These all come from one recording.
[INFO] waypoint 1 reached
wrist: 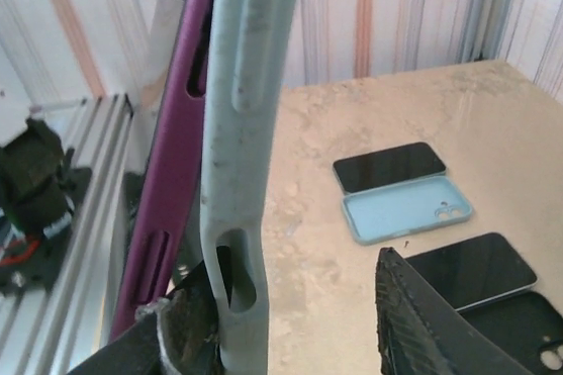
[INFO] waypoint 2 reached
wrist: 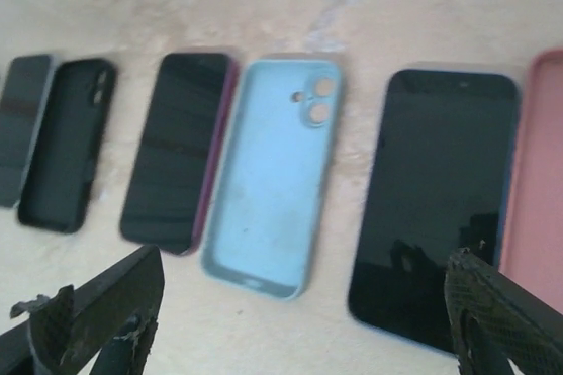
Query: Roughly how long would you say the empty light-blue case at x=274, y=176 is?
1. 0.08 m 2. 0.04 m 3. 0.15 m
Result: 3
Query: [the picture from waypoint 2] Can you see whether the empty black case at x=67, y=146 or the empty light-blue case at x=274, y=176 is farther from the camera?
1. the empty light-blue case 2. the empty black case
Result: 2
